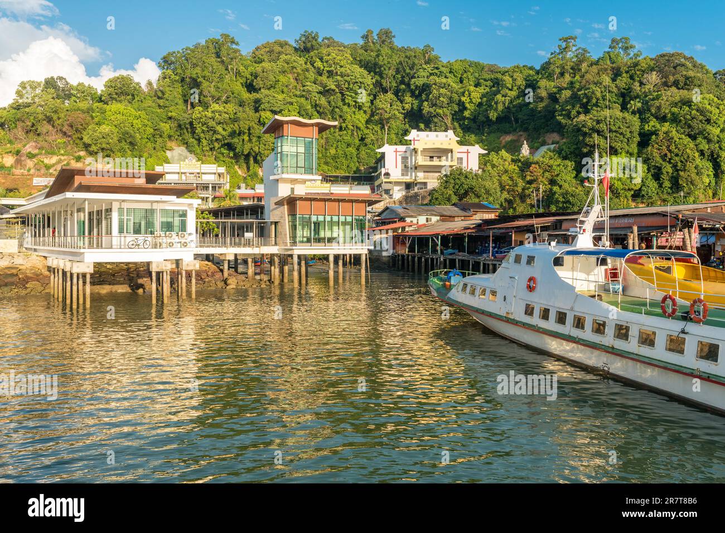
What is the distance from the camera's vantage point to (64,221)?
184ft

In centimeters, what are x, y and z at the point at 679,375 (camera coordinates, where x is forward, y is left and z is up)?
(2059, -1153, -397)

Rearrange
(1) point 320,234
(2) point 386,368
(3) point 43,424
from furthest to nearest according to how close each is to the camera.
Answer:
(1) point 320,234 → (2) point 386,368 → (3) point 43,424

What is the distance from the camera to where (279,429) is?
1858 centimetres

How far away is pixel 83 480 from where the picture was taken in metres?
14.8

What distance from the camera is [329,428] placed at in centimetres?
1872

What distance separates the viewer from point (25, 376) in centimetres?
2472

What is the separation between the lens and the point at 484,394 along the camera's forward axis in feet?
73.7

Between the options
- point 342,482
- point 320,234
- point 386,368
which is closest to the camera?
point 342,482

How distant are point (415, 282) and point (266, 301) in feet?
77.1

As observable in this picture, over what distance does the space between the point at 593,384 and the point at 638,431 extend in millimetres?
5410

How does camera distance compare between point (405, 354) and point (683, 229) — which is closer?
point (405, 354)

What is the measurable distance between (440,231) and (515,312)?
143ft

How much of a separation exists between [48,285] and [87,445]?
148 ft

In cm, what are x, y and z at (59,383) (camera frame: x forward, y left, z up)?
(2370, 1266, -490)

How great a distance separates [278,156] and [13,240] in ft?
104

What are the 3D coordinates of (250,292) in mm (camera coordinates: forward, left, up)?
(56062, 11121, -2539)

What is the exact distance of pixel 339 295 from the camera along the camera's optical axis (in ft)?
177

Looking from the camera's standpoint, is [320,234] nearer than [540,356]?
No

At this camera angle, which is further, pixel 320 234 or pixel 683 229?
pixel 320 234

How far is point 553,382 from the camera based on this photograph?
2389 cm

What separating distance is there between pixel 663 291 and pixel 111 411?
78.7 ft

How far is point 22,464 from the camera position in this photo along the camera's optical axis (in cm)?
1573
